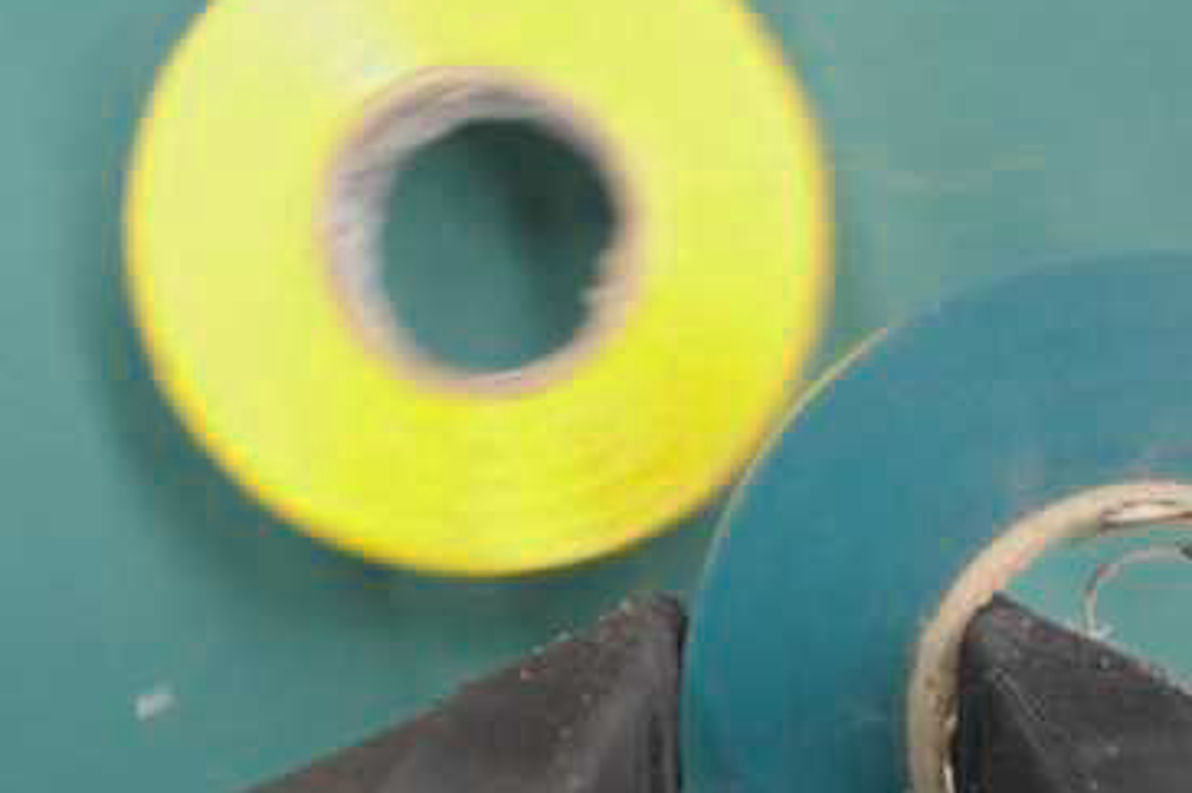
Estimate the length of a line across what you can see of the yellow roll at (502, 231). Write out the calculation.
Actual size: about 7.5 cm
Edges: (129, 231), (826, 231)
Apparent size = 826 - 129 = 697 px
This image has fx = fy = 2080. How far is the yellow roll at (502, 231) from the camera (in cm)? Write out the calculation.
Distance from the camera = focal length * actual size / apparent size = 2080 * 7.5 / 697 = 22.4 cm
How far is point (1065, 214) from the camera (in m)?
0.24
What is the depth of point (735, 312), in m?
0.22
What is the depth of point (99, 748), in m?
0.24
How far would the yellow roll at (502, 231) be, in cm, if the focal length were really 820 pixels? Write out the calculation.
Distance from the camera = focal length * actual size / apparent size = 820 * 7.5 / 697 = 8.8 cm
